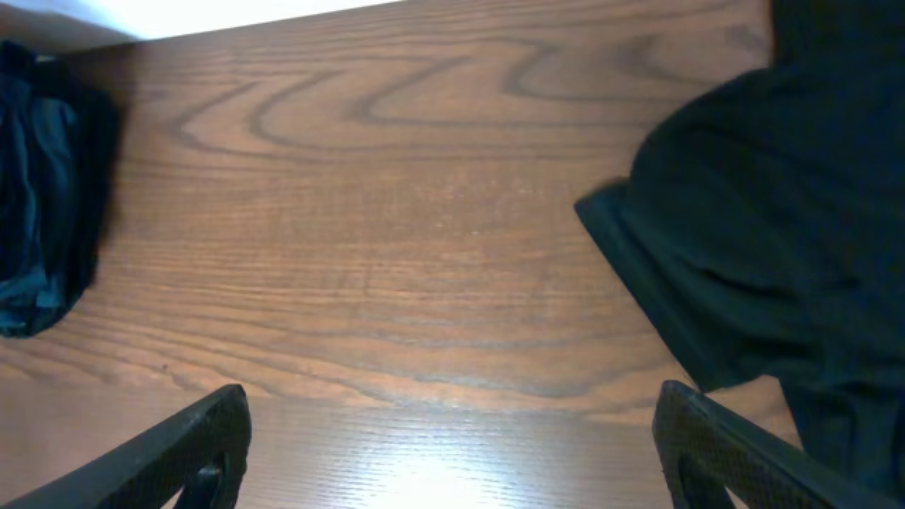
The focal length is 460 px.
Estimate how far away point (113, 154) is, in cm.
46.7
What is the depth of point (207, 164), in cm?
43.6
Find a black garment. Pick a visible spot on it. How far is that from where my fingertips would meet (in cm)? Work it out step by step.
Where the fingertips would meet: at (447, 421), depth ≈ 9.5 cm
Black garment: at (58, 118), depth ≈ 40.1 cm
Ahead = object depth − fingertip depth = 40.1 − 9.5 = 30.6 cm
Right of the fingertips ≈ -34.4 cm
Down from the fingertips ≈ -15.4 cm
Total distance = √(ahead² + right² + down²) = √(30.6² + (-34.4)² + (-15.4)²) = 48.5 cm
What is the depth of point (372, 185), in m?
0.390
